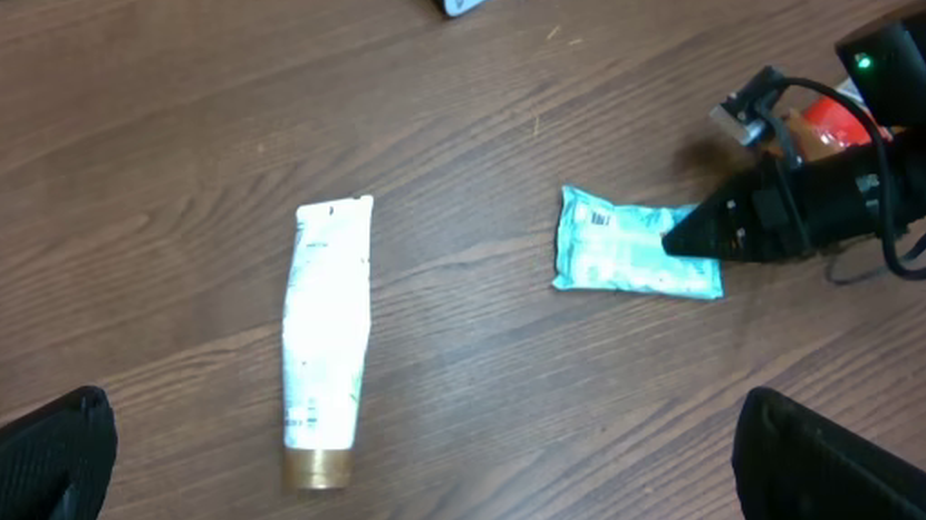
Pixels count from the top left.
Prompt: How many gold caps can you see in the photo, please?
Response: There is one gold cap.

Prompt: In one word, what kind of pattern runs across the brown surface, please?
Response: Woodgrain

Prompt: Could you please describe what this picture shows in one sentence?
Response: A white tube with a gold cap and a teal packet lie on a brown wooden surface, with black robotic equipment at the right side and dark gripper fingers at the lower corners.

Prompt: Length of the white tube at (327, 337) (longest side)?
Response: roughly 21.6 centimeters

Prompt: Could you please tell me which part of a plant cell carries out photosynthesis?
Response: The chloroplast

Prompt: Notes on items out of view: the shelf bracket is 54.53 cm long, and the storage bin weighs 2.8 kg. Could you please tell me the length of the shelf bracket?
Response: 54.53 cm

